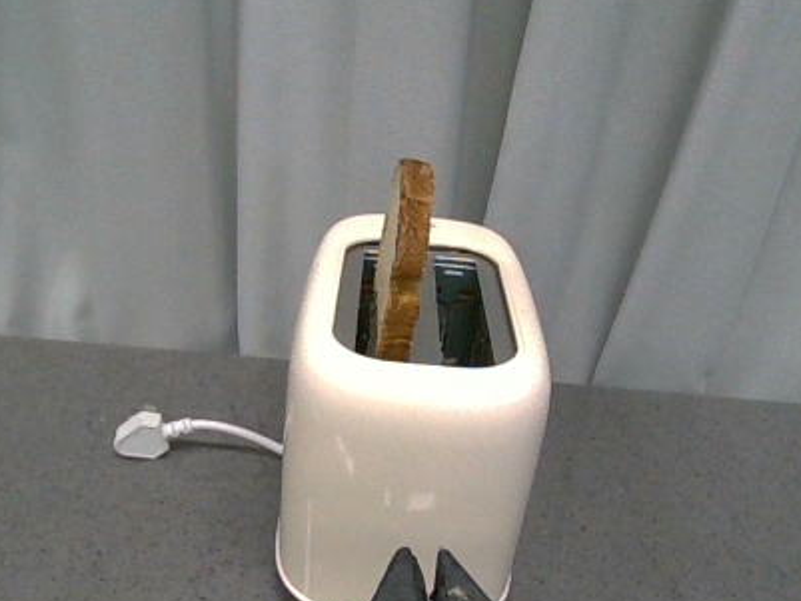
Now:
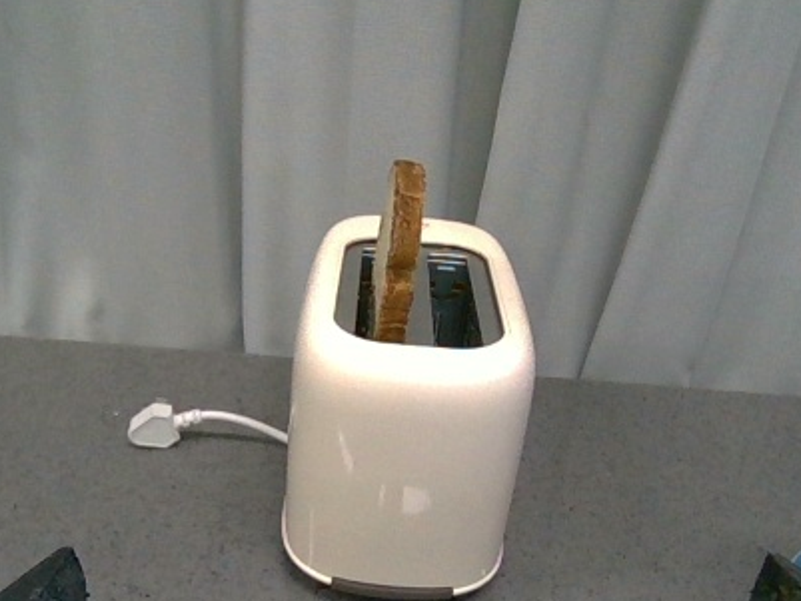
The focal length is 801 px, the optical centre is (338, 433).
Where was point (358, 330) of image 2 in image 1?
[359, 341]
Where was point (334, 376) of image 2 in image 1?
[332, 396]
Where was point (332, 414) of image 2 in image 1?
[330, 436]
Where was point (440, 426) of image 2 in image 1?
[447, 452]
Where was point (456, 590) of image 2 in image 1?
out of view
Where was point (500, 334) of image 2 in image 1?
[513, 350]
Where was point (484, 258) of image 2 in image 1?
[494, 263]
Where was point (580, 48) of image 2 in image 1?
[599, 37]
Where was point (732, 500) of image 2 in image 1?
[751, 519]
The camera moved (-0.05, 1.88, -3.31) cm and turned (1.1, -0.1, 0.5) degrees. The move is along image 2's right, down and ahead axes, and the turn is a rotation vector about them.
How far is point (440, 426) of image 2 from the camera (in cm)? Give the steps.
In image 1: (447, 452)
Lens distortion: small
With the camera's turn undone = (447, 452) rotated by (-1.1, 0.1, -0.5) degrees = (449, 466)
Shift in y = 466 − 426 = 40 px
Pixels from centre = 466 − 433 = 33 px
Depth = (focal length × move down − pixels from centre × move ahead) ÷ shift = (801 × 1.88 − 33 × (-3.31)) ÷ 40 = (1505.88 − (-109.23)) ÷ 40 = 1615.11 ÷ 40 = 40.4 cm
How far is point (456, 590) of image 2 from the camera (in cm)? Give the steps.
In image 1: out of view, so can't triangulate
Depth by eye ≈ 47.0 cm
